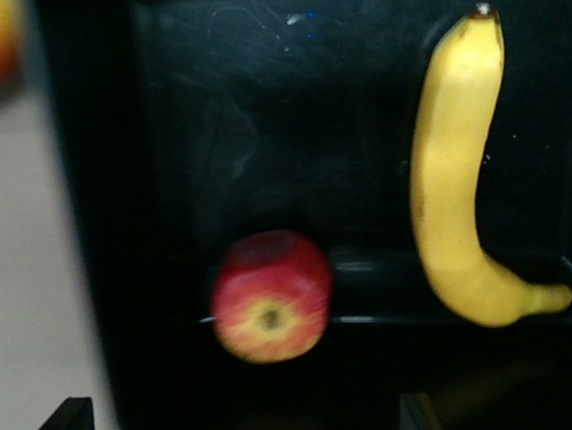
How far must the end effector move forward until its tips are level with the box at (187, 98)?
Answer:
It's 14.4 cm.
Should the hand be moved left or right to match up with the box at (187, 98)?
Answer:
The answer is left.
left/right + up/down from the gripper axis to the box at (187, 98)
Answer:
It's 4.5 cm left and 11.4 cm up in the gripper's frame.
